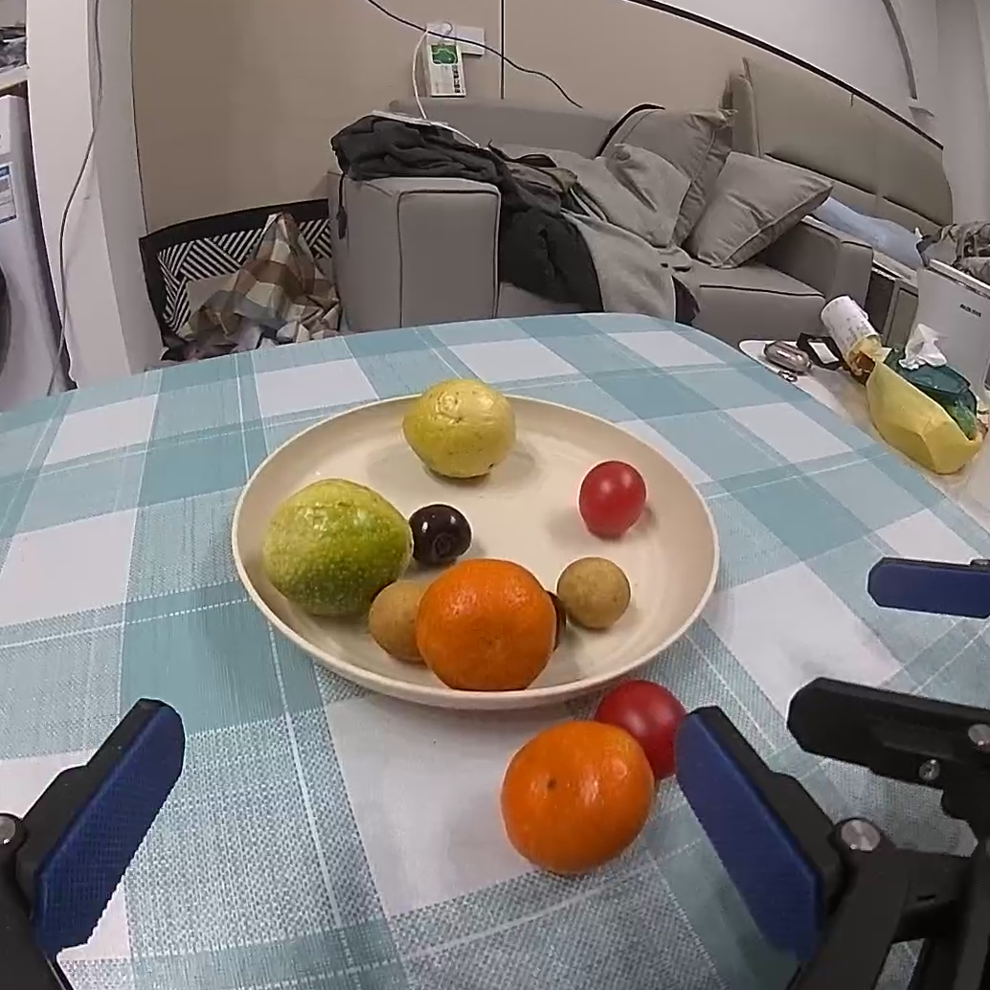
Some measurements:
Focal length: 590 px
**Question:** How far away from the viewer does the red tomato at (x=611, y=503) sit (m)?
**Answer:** Its depth is about 0.239 metres.

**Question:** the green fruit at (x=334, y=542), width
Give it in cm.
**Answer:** roughly 4.7 centimetres

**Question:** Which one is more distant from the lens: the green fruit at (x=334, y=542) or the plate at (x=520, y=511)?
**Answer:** The plate, it's more distant.

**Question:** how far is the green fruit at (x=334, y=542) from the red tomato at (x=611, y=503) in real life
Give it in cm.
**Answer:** 12.0 centimetres or so.

